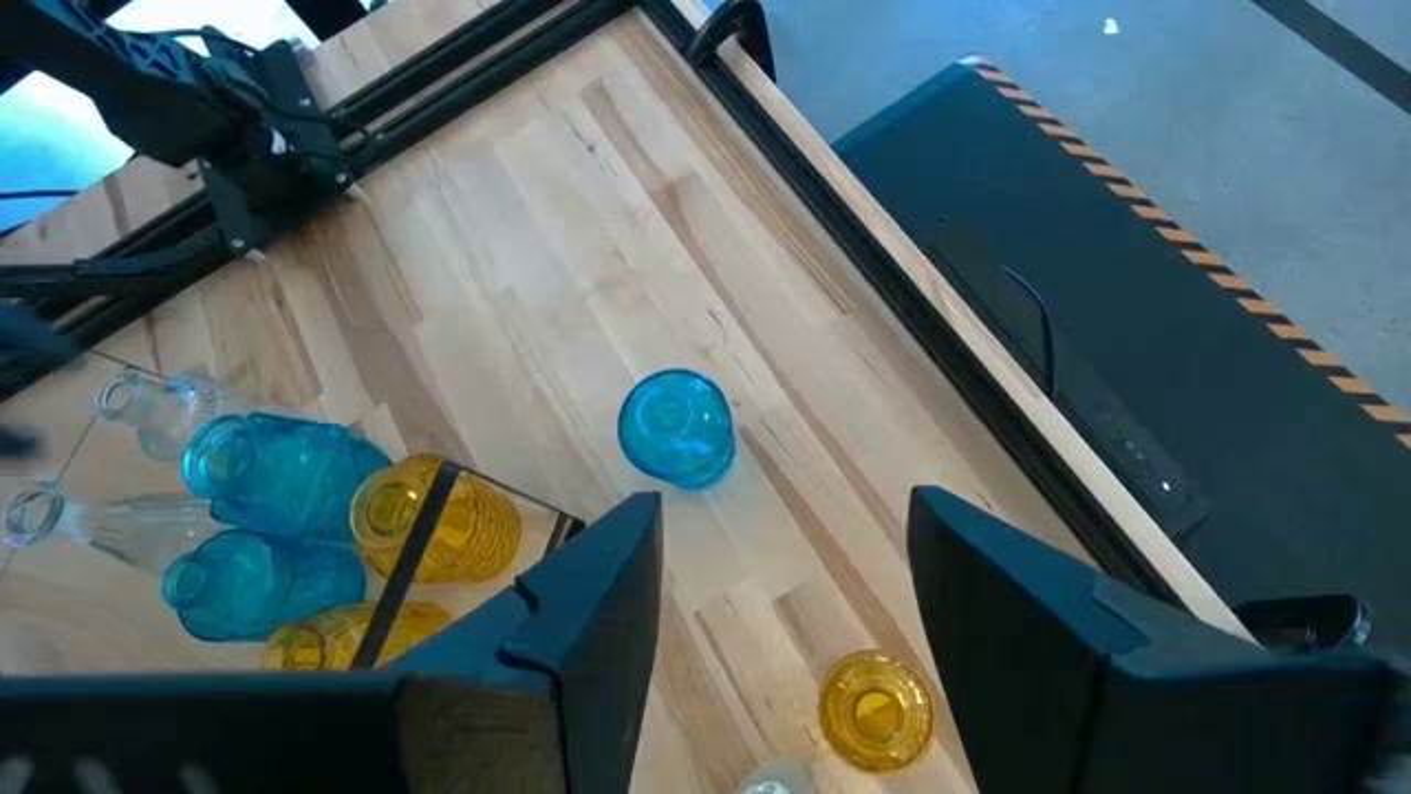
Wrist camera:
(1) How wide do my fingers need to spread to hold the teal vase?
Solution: 2.8 inches.
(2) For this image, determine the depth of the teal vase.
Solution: 16.6 inches.
